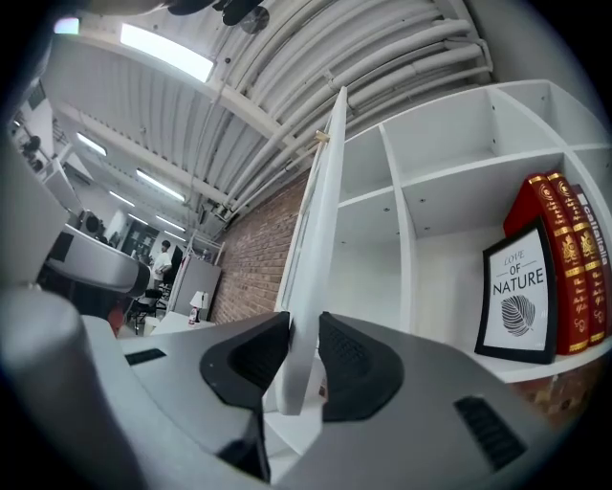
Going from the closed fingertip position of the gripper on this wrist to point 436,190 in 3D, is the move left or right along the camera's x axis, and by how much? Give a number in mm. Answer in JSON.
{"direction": "right", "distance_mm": 266}

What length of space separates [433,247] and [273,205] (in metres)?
1.557

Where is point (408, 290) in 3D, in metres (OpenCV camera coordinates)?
(0.145, 0.067, 0.175)

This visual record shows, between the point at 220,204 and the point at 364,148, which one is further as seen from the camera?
the point at 220,204

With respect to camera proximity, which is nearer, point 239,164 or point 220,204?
point 239,164

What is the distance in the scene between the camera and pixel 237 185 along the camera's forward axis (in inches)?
67.89

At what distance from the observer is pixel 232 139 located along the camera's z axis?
1.485m

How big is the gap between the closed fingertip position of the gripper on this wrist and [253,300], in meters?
1.134

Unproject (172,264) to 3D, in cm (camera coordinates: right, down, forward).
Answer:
(-311.7, 50.3, 264.4)

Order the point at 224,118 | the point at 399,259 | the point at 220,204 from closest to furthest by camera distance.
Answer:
the point at 399,259
the point at 224,118
the point at 220,204

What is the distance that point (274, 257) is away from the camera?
110.1 cm

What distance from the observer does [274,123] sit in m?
1.209

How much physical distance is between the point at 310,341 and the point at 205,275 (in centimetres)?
230.0

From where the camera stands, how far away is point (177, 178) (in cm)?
202.0

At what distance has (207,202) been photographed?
9.463 ft

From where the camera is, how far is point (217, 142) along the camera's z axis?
1.531 meters

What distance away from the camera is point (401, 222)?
0.222m

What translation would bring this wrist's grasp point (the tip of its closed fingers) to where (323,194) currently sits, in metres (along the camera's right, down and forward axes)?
(0.023, -0.099, 0.025)

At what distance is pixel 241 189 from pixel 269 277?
1.439 metres

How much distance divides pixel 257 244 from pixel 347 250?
1144 mm

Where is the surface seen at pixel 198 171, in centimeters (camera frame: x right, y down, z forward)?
(-193.0, -127.6, 208.1)

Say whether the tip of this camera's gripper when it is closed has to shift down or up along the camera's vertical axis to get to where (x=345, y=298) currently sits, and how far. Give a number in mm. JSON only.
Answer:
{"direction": "down", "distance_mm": 134}

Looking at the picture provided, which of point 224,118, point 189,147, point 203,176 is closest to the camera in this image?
point 224,118

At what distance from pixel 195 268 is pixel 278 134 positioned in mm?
1976

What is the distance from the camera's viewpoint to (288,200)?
1.382 metres

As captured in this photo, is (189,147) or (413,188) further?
(189,147)

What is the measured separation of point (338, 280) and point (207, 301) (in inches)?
67.74
